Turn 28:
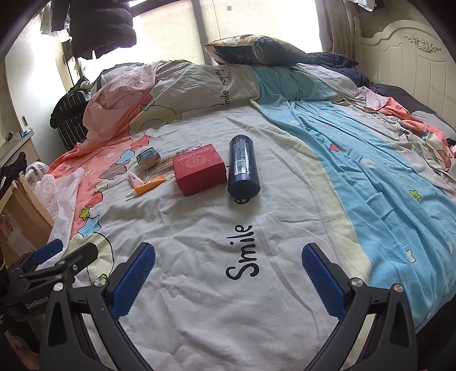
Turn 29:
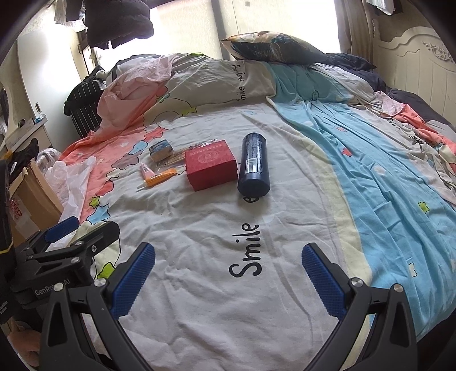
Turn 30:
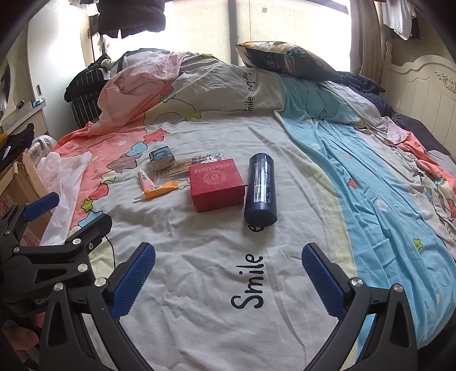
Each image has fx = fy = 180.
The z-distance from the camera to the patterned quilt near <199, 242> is 21 cm.
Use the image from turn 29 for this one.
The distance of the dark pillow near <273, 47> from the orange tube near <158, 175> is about 61 cm.
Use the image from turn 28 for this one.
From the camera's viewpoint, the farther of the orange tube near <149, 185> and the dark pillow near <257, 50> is the dark pillow.
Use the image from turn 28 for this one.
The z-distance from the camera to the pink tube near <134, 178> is 30 cm.
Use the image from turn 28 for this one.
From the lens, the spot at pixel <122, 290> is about 6 cm away.
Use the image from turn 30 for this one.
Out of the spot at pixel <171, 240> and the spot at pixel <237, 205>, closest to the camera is the spot at pixel <171, 240>.
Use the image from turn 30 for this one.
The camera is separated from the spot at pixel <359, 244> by 18 cm.
